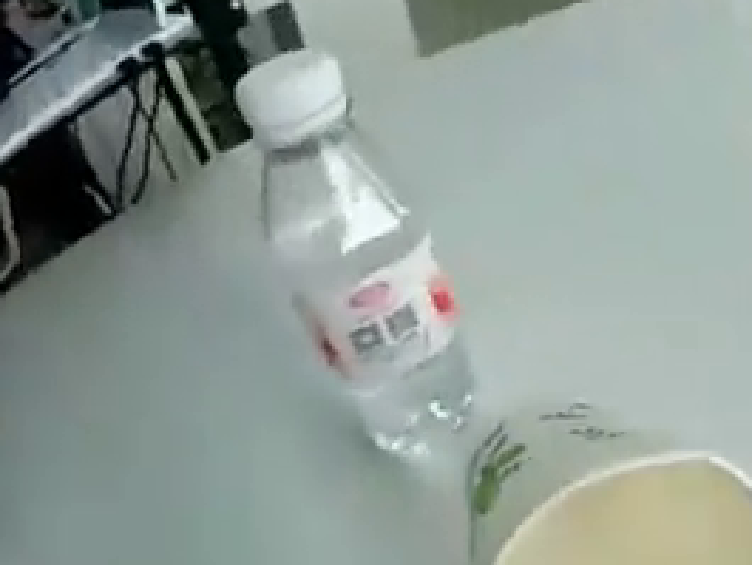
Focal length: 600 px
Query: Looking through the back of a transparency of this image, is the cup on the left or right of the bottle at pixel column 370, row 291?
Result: left
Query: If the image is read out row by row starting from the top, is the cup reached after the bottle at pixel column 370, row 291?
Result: yes
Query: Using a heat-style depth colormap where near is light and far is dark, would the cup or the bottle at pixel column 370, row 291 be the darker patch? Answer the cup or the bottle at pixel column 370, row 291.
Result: the bottle
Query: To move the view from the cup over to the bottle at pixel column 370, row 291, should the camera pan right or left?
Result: left
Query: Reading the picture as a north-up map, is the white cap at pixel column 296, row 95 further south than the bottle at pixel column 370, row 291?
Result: no
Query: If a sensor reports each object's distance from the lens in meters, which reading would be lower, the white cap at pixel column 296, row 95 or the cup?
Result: the cup
